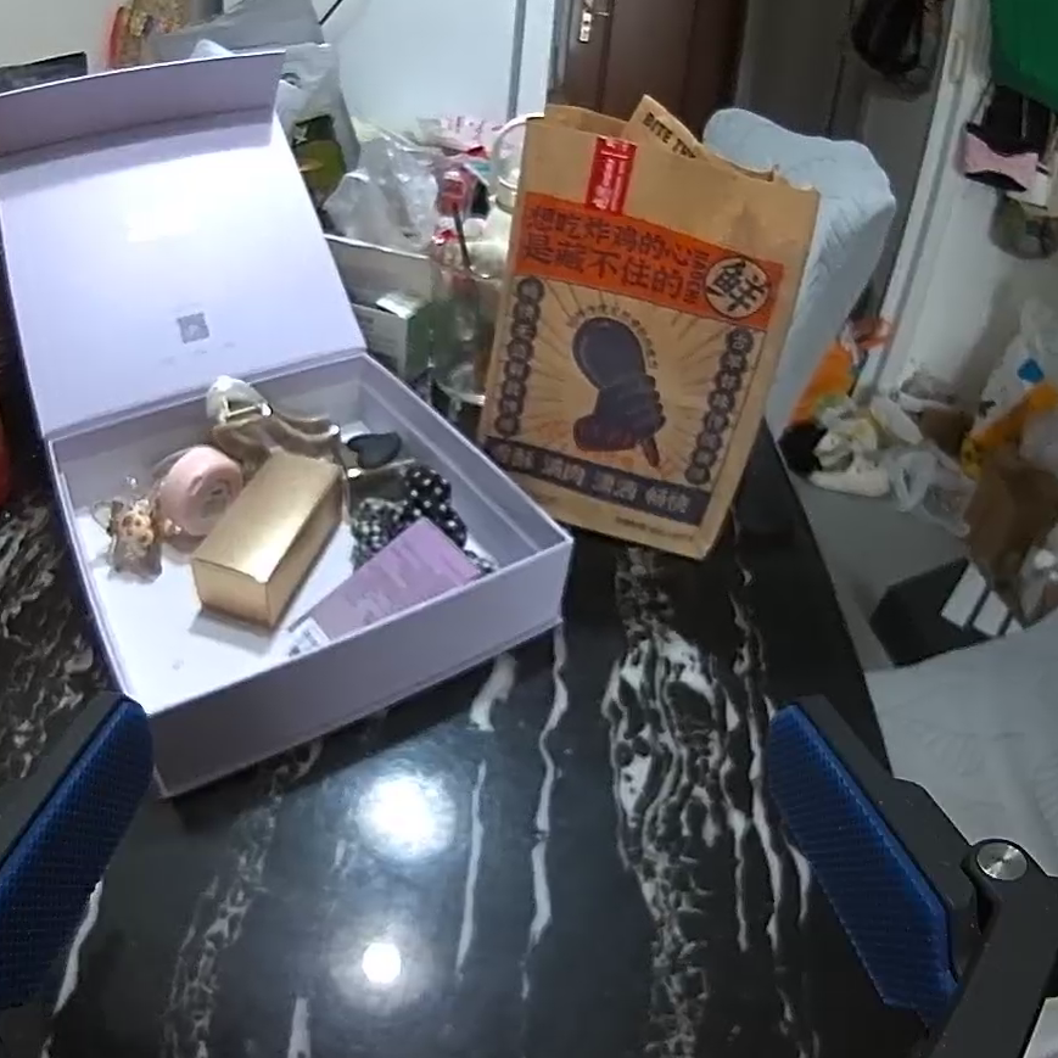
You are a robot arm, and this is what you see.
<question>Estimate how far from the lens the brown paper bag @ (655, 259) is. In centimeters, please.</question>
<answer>About 35.7 cm</answer>
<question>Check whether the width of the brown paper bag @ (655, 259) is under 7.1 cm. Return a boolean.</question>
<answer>False</answer>
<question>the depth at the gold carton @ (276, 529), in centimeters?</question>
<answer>About 38.2 cm</answer>
